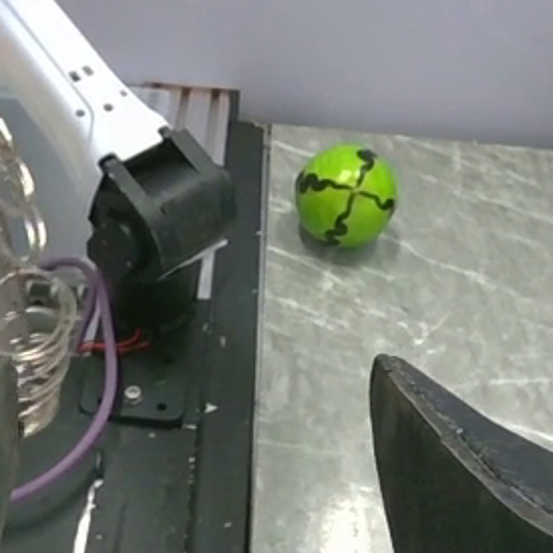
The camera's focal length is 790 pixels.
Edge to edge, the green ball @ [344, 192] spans 3.2 in.
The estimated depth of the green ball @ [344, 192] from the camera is 23.9 in.
